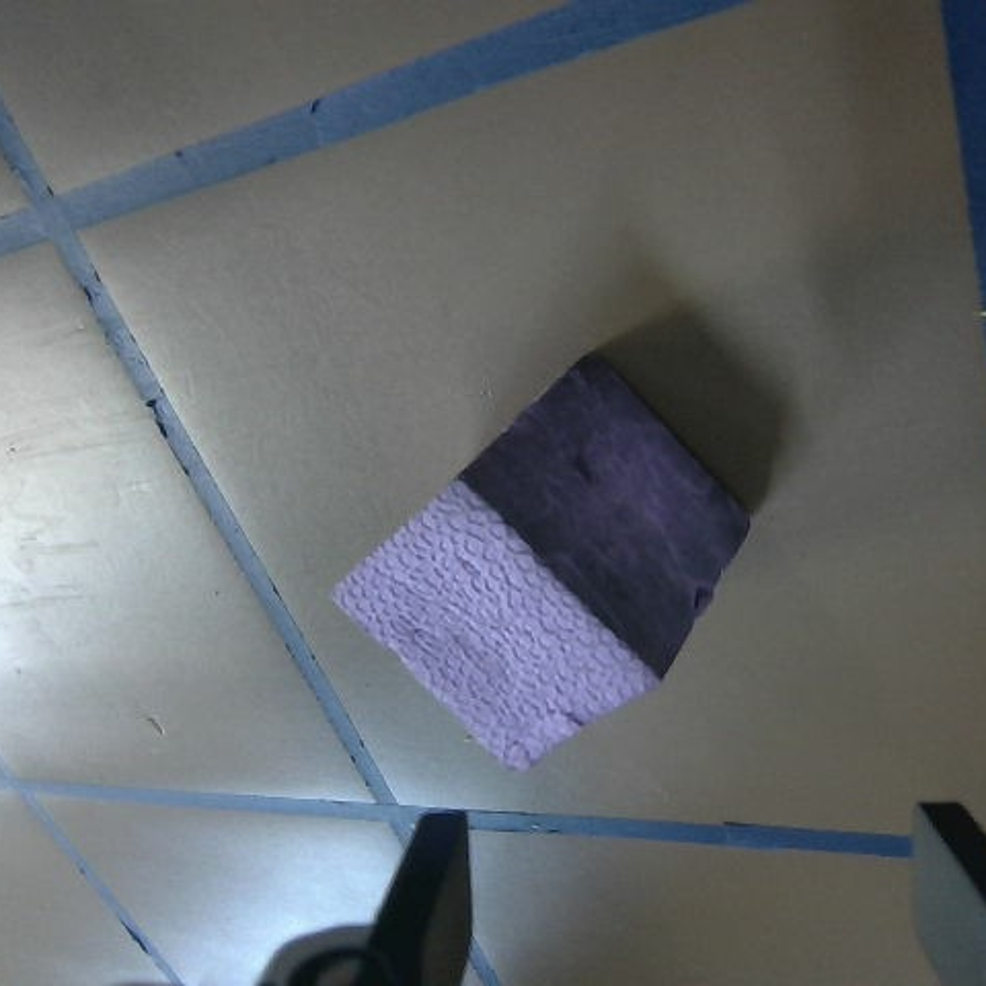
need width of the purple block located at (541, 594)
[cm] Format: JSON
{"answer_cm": 5.2}
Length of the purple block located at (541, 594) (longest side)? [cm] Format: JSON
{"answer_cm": 7.9}
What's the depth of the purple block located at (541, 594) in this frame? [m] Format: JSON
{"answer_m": 0.176}
